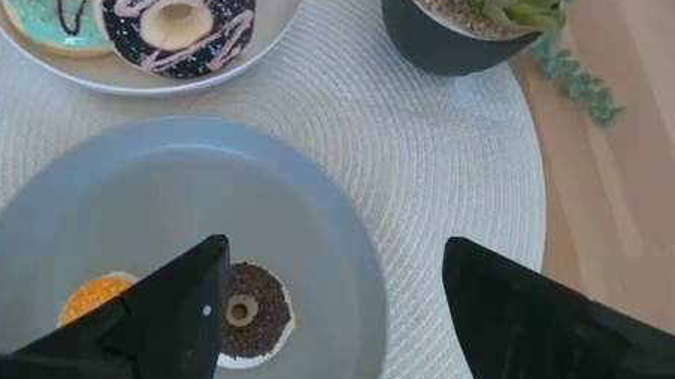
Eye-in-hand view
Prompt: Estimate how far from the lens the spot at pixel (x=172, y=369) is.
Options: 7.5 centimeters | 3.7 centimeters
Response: 7.5 centimeters

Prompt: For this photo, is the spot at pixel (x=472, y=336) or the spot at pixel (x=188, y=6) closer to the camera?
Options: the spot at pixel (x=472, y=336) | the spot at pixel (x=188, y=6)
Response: the spot at pixel (x=472, y=336)

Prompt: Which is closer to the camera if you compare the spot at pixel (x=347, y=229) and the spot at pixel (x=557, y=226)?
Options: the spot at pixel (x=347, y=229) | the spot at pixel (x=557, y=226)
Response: the spot at pixel (x=347, y=229)

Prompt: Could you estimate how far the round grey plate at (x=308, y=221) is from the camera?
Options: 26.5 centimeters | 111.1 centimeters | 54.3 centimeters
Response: 26.5 centimeters

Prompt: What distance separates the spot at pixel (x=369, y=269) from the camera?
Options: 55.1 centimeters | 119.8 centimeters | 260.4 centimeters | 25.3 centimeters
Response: 25.3 centimeters

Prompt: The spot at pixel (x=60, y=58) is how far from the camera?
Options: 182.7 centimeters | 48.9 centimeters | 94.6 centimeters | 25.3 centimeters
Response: 25.3 centimeters

